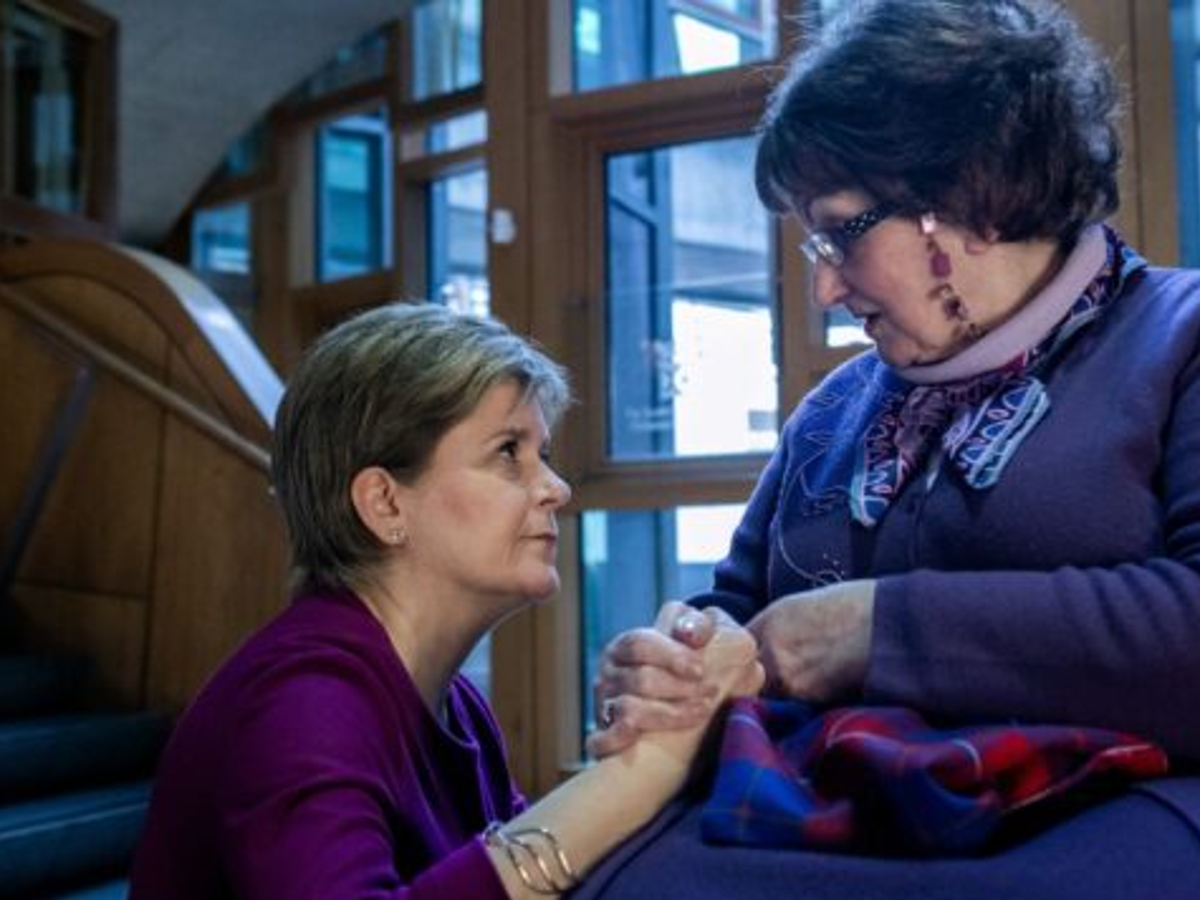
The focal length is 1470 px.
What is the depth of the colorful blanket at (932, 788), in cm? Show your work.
Opposite edges: (719, 742), (1169, 768)
Physical size ≈ 31.4 cm
Apparent size = √((1169 − 719)² + (768 − 742)²) = 451 px
Depth = focal length × physical size ÷ apparent size = 1470 × 31.4 ÷ 451 = 102.3 cm
